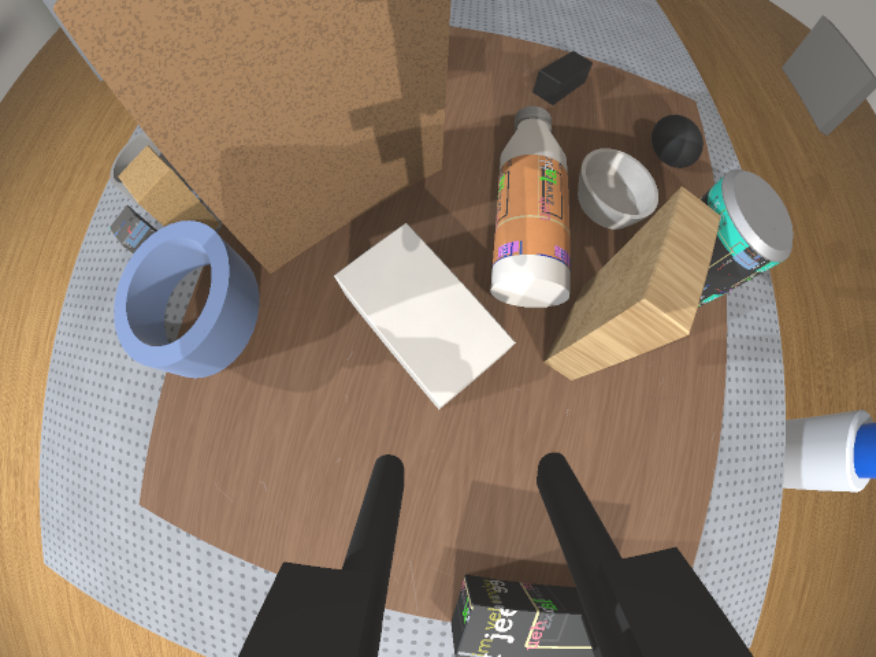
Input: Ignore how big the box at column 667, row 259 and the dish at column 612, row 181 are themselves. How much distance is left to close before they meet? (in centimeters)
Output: 5.0 cm
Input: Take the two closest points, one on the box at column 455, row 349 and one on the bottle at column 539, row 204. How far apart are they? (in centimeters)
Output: 1.5 cm
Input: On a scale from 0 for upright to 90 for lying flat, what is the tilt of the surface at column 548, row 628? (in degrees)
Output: 90 degrees
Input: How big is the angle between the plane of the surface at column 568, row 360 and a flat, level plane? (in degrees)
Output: 90 degrees
